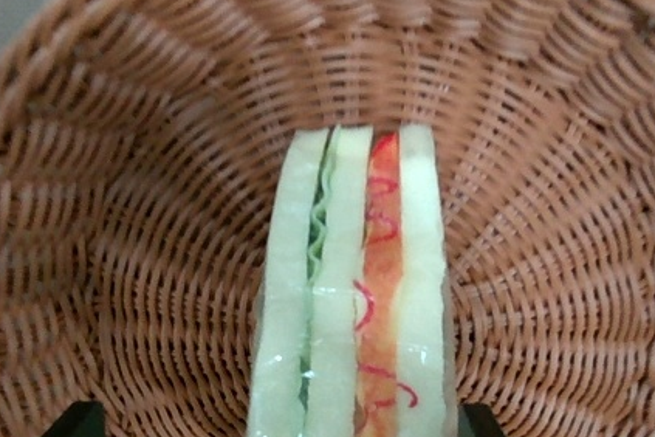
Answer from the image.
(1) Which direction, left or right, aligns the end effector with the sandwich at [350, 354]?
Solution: right
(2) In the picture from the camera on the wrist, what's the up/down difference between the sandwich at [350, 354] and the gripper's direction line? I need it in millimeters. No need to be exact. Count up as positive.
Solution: 19
